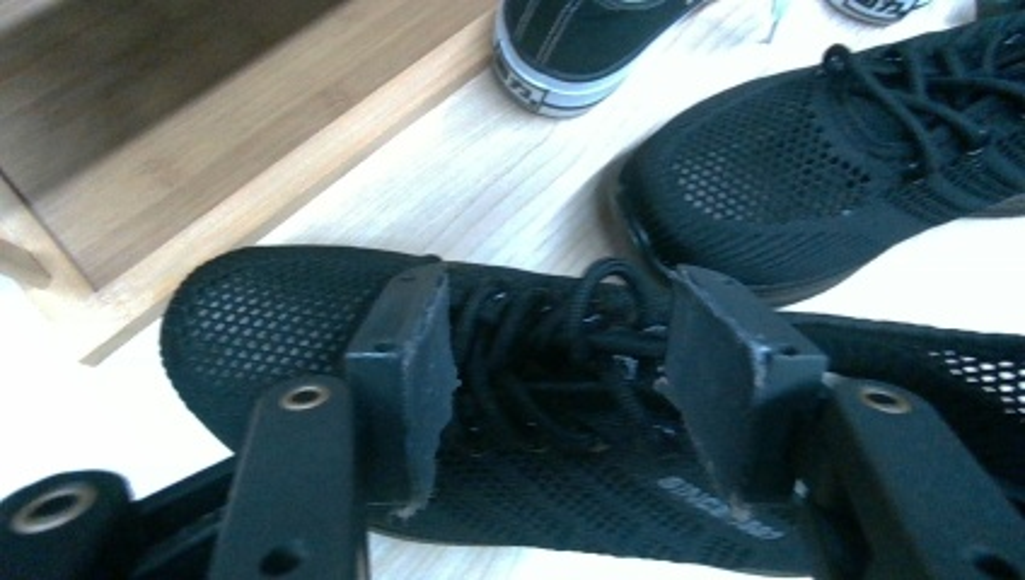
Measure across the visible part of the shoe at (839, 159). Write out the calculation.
True span ≈ 8.0 cm
Endpoints: (802, 68), (877, 251)
Span in pixels = √((877 − 802)² + (251 − 68)²) = 198 px
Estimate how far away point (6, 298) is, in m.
0.22
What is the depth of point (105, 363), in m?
0.21
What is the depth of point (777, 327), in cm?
8.0
